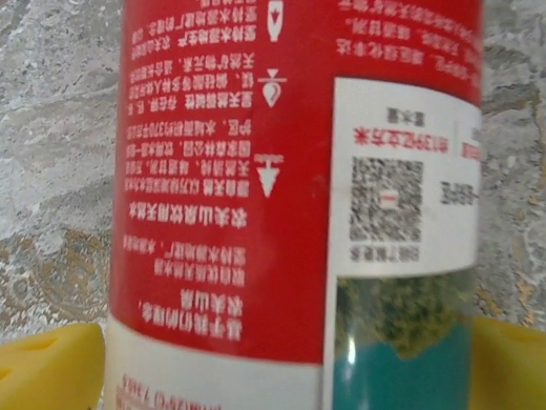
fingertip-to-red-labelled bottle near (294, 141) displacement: Right by 0.1 centimetres, up by 5.5 centimetres, back by 2.2 centimetres
